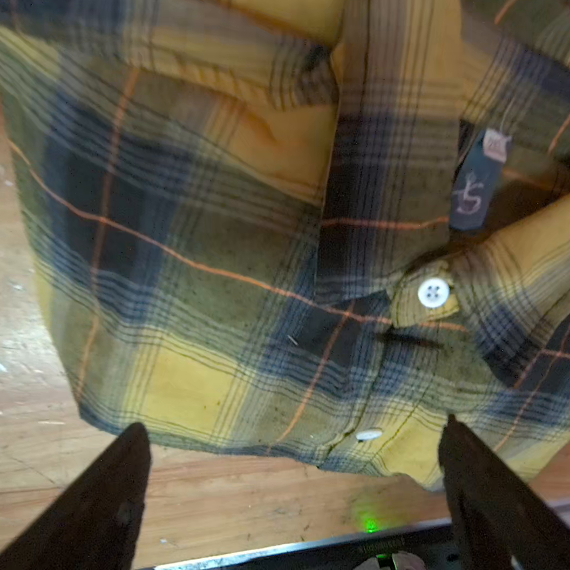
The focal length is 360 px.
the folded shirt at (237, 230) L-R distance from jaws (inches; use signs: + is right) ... -1
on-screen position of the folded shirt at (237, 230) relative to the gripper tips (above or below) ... above
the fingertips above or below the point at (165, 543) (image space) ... above
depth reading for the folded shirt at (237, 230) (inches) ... 6
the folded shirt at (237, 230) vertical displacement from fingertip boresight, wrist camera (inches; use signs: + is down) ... -1
